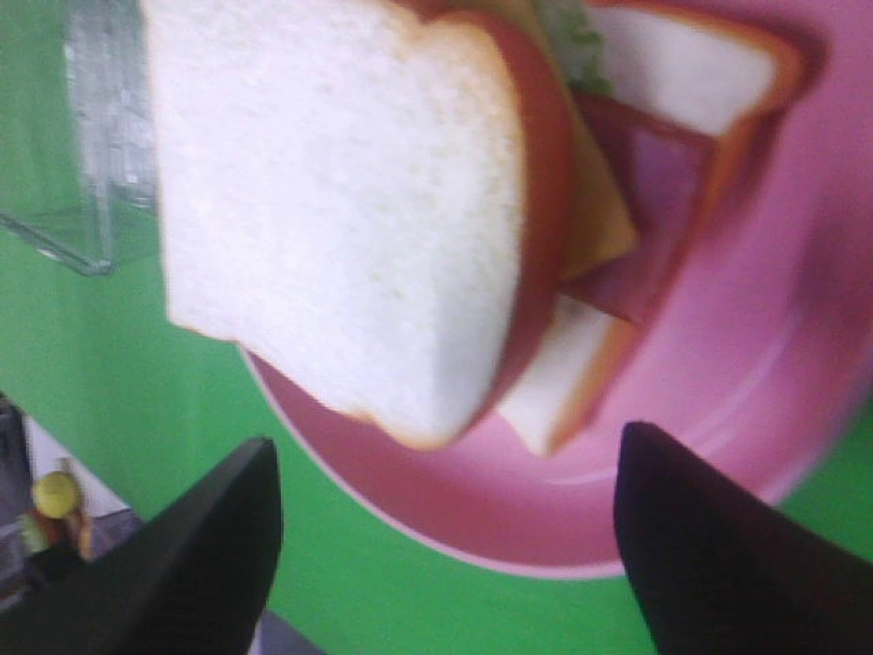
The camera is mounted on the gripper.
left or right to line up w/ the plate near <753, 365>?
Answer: right
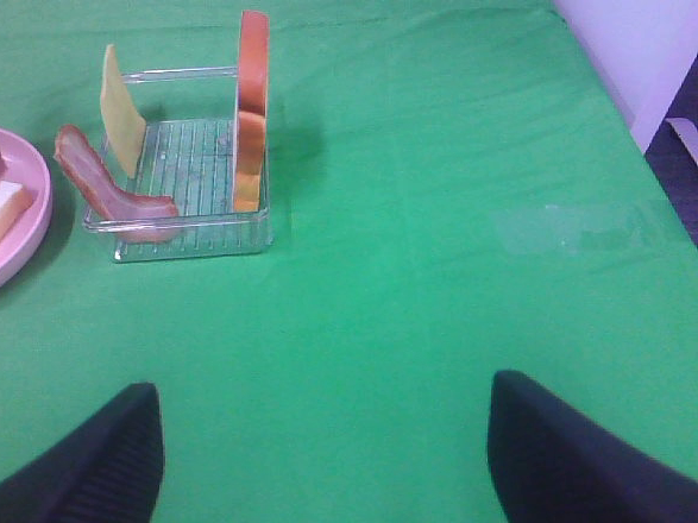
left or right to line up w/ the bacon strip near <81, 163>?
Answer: left
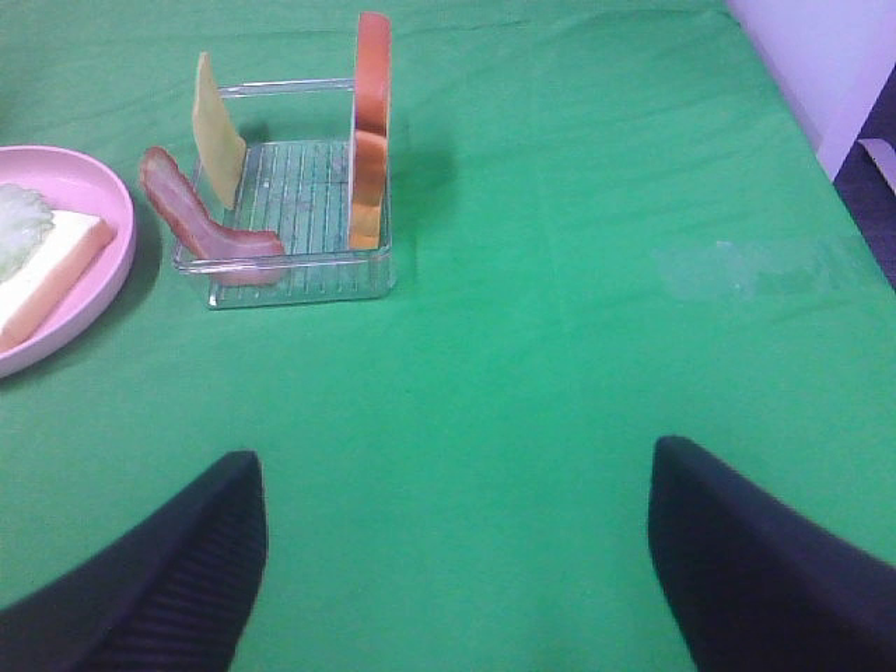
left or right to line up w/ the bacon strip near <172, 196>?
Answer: left
